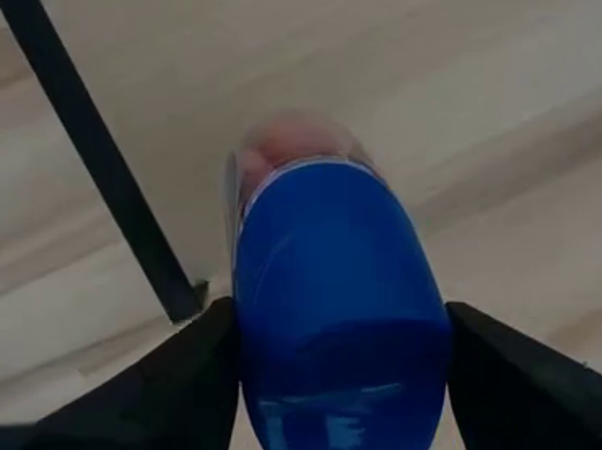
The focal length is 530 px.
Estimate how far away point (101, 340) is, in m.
0.35
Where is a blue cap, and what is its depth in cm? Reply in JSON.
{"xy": [345, 325], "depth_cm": 8.8}
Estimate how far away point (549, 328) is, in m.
0.39
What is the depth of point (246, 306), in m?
0.10
